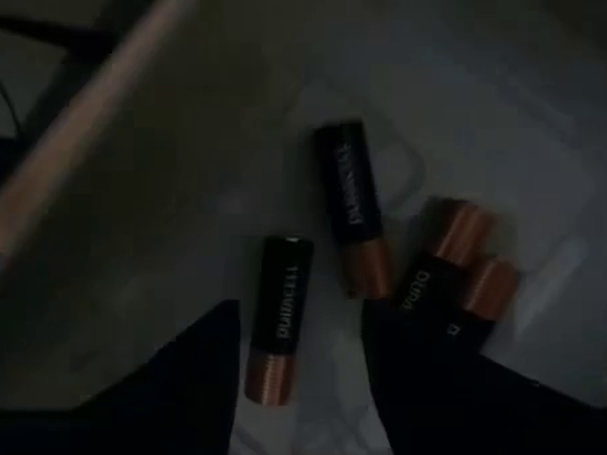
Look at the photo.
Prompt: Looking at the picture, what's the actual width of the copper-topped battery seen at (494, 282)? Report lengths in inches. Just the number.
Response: 0.5

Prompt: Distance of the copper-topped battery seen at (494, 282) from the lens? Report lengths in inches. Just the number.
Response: 4.6

